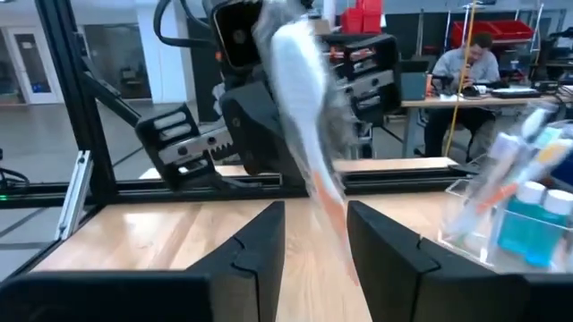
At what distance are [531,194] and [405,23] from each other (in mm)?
4740

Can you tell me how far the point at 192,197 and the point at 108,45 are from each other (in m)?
4.946

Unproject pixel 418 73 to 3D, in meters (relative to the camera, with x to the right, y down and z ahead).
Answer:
(0.903, -0.616, 1.979)

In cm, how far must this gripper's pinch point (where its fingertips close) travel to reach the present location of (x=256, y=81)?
11.6

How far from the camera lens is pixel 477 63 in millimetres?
2212

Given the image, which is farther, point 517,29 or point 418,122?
point 517,29

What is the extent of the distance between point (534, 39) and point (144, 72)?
18.698ft

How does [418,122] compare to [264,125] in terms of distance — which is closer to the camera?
[264,125]

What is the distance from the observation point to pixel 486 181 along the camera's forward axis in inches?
12.98

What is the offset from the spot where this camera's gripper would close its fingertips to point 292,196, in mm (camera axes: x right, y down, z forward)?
(-1, 43, 429)

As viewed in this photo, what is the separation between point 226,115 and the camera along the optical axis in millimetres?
178

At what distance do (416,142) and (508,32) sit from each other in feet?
8.042

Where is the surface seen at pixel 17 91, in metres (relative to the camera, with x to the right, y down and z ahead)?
(-3.924, -1.041, 4.162)

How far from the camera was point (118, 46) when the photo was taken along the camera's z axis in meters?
4.385

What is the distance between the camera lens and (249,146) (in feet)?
0.575

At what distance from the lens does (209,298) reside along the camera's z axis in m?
0.035

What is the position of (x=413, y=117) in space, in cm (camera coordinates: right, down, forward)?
(104.6, -37.9, 239.5)

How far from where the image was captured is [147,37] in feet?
14.521

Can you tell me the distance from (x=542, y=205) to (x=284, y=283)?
309mm

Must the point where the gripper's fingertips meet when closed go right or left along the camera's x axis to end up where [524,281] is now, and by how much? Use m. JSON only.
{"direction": "right", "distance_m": 0.019}

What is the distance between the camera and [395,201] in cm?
51.3

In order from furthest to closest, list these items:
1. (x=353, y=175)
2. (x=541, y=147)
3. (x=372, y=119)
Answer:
(x=353, y=175) > (x=541, y=147) > (x=372, y=119)

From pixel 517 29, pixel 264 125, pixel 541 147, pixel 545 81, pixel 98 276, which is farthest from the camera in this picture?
pixel 517 29

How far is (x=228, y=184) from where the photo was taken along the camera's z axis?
1.755 feet

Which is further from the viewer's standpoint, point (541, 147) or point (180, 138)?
point (541, 147)

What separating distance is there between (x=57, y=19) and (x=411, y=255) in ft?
1.890

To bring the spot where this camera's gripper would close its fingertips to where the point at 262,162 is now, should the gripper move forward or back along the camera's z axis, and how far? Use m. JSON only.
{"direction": "forward", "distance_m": 0.065}
